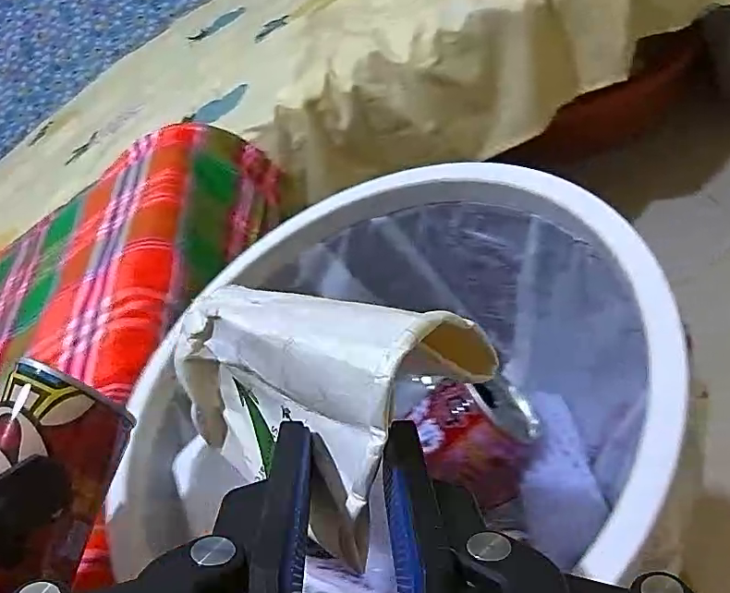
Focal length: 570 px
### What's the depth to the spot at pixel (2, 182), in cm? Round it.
122 cm.

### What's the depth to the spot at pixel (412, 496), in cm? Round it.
9 cm.

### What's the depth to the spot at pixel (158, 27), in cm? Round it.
133 cm.

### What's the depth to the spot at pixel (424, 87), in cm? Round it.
61 cm.

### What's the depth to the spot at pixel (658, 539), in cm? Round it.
13 cm.

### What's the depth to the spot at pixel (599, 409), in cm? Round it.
23 cm.

